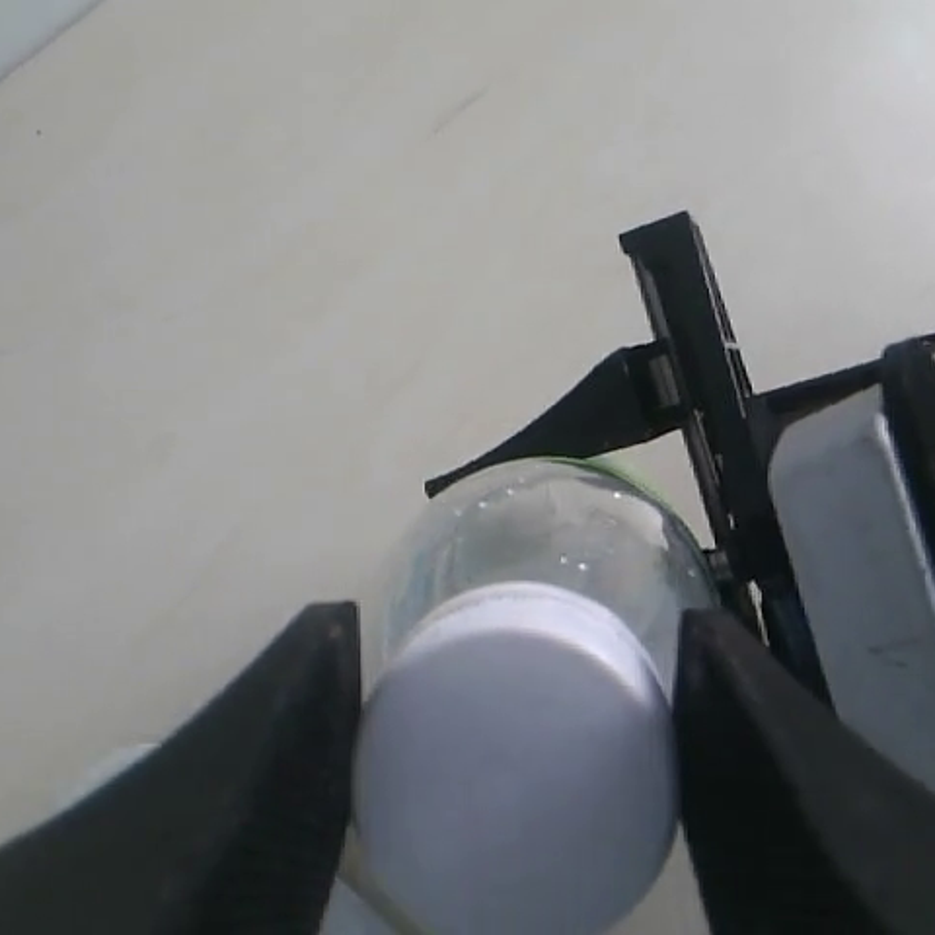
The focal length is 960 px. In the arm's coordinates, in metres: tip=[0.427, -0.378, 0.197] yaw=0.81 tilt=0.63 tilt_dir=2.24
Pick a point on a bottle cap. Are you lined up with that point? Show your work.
Bottle cap: pixel (521, 778)
Going straight down, the gripper lands at: (454, 678)
Error right in the picture ≈ -0.005 m (measured parallel to the ground, though from here the point appears right of the landing spot)
Error up in the picture ≈ -0.008 m
Picture right, in the arm's axes = (cos(yaw), sin(yaw)) = (cos(0.81), sin(0.81)) = (0.689, 0.724)
Picture up, in the arm's axes = (-sin(yaw), cos(yaw)) = (-0.724, 0.689)
Move = error right × picture right + error up × picture up = -0.005 × (0.689, 0.724) + (-0.008) × (-0.724, 0.689) = (0.002, -0.009) m
Goal = tip + move = (0.427, -0.378) + (0.002, -0.009) = (0.429, -0.387) m
Length of the move = √(0.002² + (-0.009)²) = 0.009 m
Lined up (within 0.02 m)? 0.009 < 0.02, so yes
